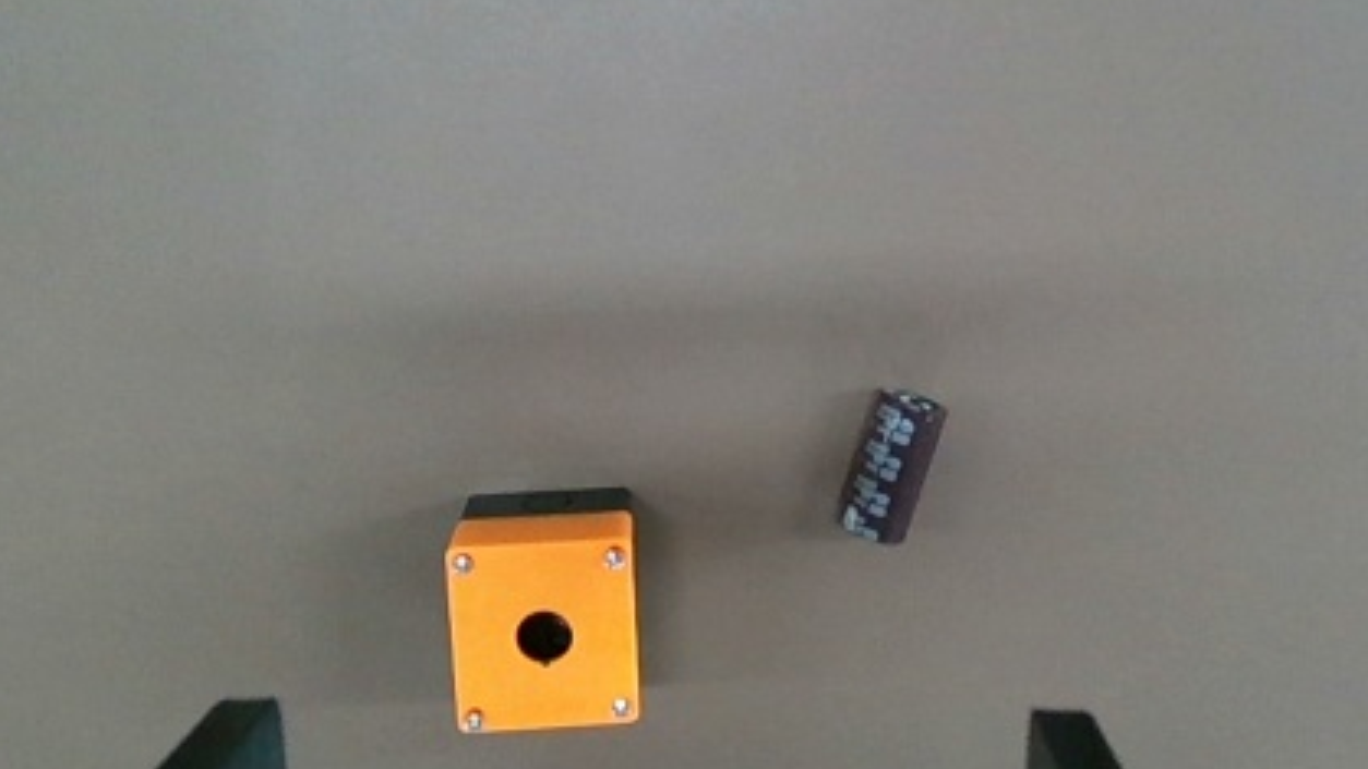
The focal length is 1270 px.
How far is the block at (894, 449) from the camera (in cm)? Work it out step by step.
Physical size ≈ 6.4 cm
Endpoints: (867, 536), (912, 393)
Size in the image = √((912 - 867)² + (536 - 393)²) = 150 px
Depth = focal length · physical size / size in the image = 1270 · 6.4 / 150 = 54.2 cm
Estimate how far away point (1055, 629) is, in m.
0.580
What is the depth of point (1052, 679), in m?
0.584
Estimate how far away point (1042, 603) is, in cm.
57.7
